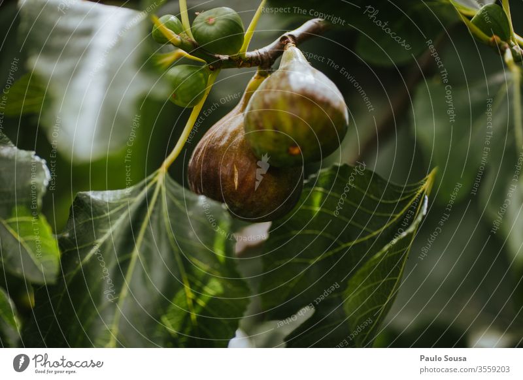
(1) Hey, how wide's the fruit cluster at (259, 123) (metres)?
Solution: 0.086 m
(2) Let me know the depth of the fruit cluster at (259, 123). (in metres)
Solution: 0.296 m
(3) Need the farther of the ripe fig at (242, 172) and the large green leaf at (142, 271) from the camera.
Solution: the large green leaf
